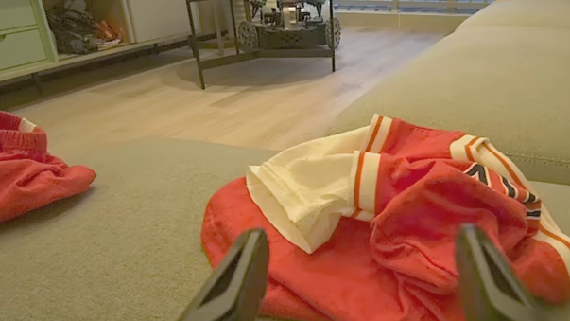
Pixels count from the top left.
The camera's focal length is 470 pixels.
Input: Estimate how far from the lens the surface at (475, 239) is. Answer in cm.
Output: Roughly 9.3 cm
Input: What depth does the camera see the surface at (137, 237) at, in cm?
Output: Roughly 39.6 cm
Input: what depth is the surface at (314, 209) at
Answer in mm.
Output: Roughly 300 mm
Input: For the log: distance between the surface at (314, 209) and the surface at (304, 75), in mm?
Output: Roughly 2338 mm
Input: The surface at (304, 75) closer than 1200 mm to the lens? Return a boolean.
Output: False
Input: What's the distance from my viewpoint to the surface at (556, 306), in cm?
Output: Roughly 25.9 cm
